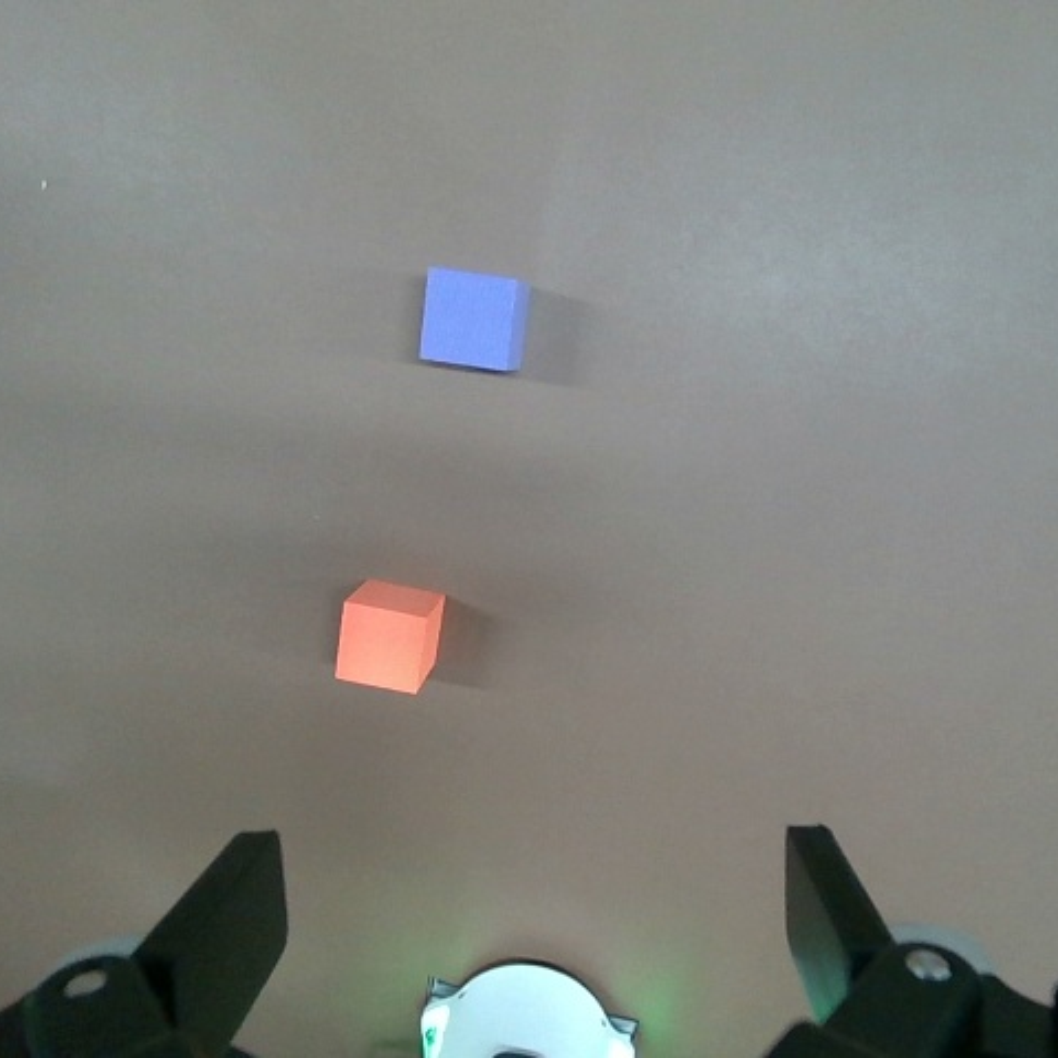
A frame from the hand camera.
Given a 0.035 m finger opening, is the blue block at <477, 314> narrow enough? (yes/no)
no

As seen in the frame, should the orange block at <389, 649> be carried up or down to reach the blue block at <477, 314>?
up

